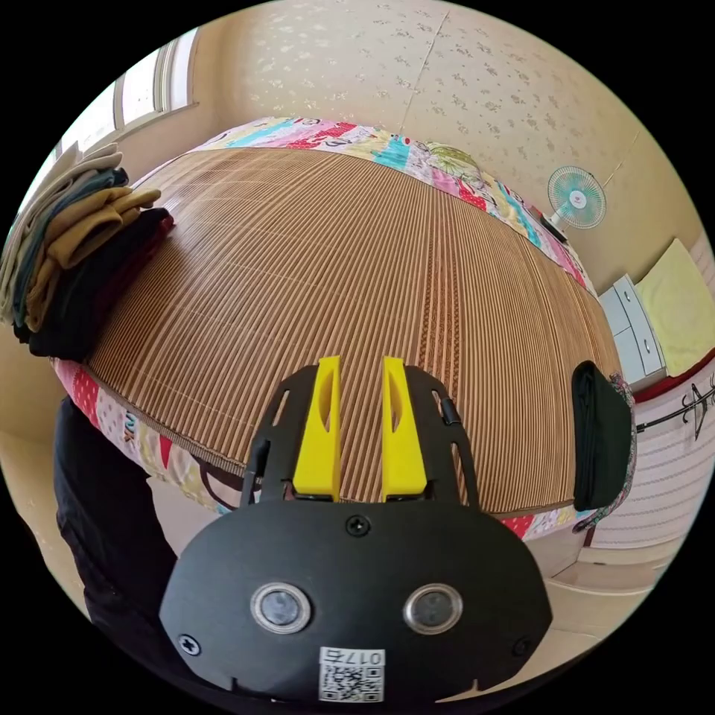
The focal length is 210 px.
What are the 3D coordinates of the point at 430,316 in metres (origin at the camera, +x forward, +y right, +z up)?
(0.302, 0.110, 0.076)

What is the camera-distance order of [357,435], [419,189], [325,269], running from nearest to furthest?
[357,435]
[325,269]
[419,189]

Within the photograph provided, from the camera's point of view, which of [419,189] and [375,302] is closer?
[375,302]

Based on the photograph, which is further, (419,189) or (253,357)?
(419,189)

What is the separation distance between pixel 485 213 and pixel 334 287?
2.330ft

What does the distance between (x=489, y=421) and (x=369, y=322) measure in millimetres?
221

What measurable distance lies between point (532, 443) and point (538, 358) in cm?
18.1

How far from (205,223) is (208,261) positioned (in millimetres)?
138

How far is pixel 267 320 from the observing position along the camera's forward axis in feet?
0.798

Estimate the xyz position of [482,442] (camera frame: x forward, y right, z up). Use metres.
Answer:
(0.245, 0.169, -0.103)

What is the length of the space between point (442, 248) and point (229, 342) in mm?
432

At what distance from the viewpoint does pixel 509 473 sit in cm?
23.6

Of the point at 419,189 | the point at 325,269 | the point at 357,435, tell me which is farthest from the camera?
the point at 419,189

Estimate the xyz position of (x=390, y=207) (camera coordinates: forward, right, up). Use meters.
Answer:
(0.411, 0.076, 0.374)

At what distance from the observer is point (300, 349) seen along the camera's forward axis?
0.782ft

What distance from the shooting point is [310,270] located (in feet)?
0.939

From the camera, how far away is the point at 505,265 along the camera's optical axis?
43.1 centimetres

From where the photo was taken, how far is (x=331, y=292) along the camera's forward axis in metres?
0.277

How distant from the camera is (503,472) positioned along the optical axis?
23.5cm

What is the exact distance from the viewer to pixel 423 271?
0.340 meters

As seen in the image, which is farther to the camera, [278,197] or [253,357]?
[278,197]

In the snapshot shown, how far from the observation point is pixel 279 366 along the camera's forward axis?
0.226 metres
